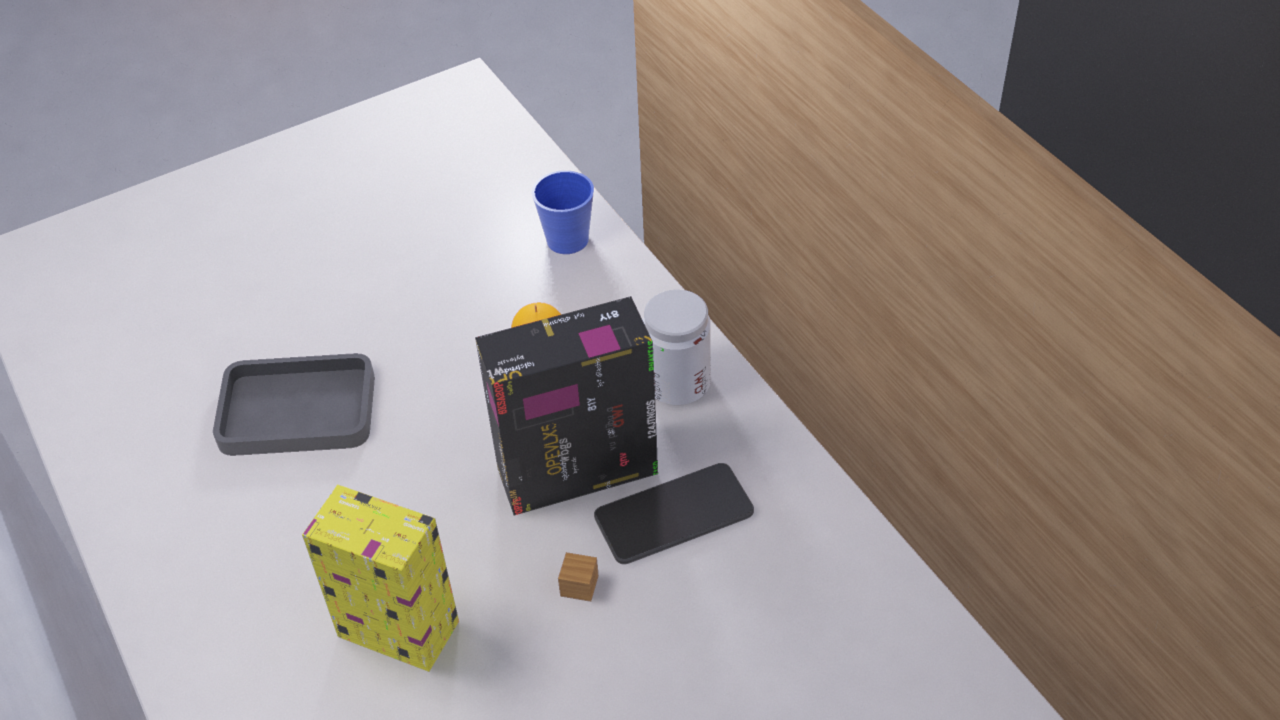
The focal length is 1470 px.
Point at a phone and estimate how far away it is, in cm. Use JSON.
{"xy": [673, 513], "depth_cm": 147.5}
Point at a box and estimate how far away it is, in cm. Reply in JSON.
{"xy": [571, 403], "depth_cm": 139.4}
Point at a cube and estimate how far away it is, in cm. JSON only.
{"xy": [578, 576], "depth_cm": 140.1}
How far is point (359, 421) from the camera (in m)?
1.577
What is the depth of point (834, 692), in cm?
134.3
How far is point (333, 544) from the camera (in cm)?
126.7
